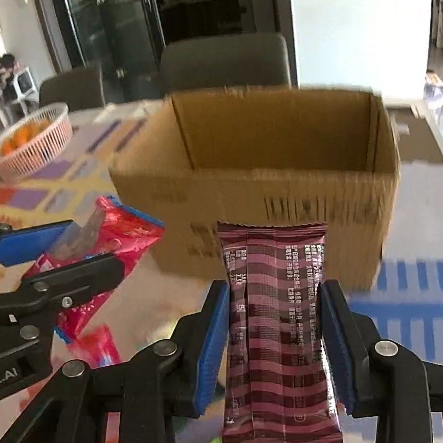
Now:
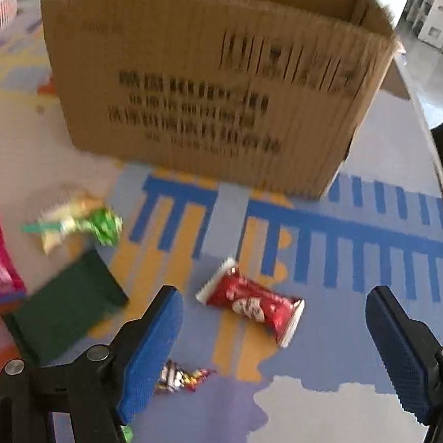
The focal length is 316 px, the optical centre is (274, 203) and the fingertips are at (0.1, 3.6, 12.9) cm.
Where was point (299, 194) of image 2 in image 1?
[351, 290]
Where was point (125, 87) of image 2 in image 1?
[197, 234]
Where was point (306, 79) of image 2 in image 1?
[334, 218]
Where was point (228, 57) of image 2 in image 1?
[272, 212]
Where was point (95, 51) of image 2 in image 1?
[167, 212]
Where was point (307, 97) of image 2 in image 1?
[338, 230]
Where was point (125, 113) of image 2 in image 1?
[201, 250]
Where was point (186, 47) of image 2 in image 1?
[239, 208]
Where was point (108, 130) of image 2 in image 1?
[190, 261]
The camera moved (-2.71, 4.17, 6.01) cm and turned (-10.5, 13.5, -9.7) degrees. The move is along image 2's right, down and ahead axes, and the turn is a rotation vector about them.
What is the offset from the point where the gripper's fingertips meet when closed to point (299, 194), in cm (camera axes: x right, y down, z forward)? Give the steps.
In image 1: (351, 290)
Lens distortion: too large to triangulate
Depth ≈ 25.7 cm
Right of the camera = (x - centre x) · depth / focal length = (299 - 274) · 25.7 / 316 = 2.0 cm
Down from the camera = (y - centre y) · depth / focal length = (194 - 203) · 25.7 / 316 = -0.7 cm
From the fingertips = (right, down, depth) - fingertips = (2.0, -0.7, 25.7) - (0.1, 3.6, 12.9) = (1.9, -4.3, 12.8) cm
Between the fingers? no
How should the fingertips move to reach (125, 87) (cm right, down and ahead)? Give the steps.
In image 1: (197, 234)
Lens distortion: too large to triangulate
Depth ≈ 18.5 cm
Right of the camera ≈ -10.1 cm
Down from the camera ≈ -7.9 cm
From the fingertips = (right, down, depth) - fingertips = (-10.1, -7.9, 18.5) - (0.1, 3.6, 12.9) = (-10.2, -11.5, 5.6) cm
Between the fingers? no
